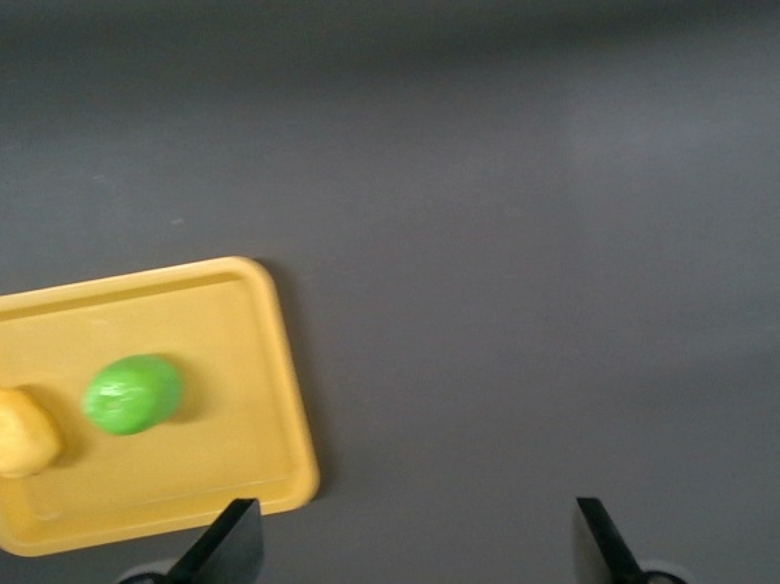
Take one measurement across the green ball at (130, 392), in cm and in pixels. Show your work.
True span ≈ 6.9 cm
Edge pixels: (115, 363), (148, 427)
Span in pixels = √((148 - 115)² + (427 - 363)²) = 72 px
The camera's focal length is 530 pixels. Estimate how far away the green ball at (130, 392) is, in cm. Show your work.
Depth = focal length · true span / span in pixels = 530 · 6.9 / 72 = 50.8 cm
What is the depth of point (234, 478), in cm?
55.9
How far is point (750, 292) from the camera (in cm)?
56.4
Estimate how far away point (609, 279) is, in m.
0.551
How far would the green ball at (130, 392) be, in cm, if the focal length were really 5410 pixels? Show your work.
Depth = focal length · true span / span in pixels = 5410 · 6.9 / 72 = 518.5 cm
